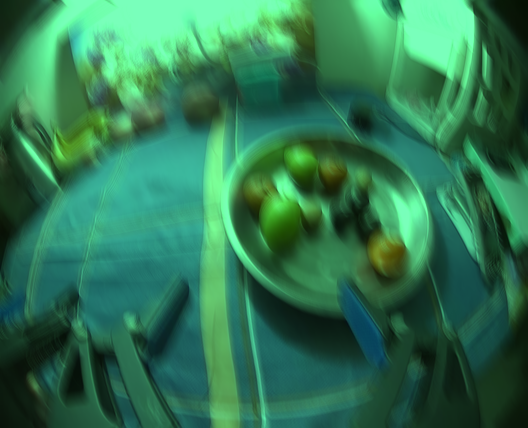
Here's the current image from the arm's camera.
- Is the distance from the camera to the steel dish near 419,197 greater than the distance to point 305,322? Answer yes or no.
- Yes.
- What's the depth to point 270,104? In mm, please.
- Around 350 millimetres.
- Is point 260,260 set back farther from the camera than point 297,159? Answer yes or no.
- No.
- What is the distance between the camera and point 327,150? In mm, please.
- Around 260 millimetres.
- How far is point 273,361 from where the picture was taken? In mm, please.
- Around 145 millimetres.
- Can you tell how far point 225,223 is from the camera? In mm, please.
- Around 185 millimetres.
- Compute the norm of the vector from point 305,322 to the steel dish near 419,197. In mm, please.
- Around 191 millimetres.
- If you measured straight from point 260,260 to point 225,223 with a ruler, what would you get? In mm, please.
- Around 48 millimetres.
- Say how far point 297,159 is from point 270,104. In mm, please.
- Around 208 millimetres.
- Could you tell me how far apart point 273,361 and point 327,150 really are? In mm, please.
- Around 263 millimetres.
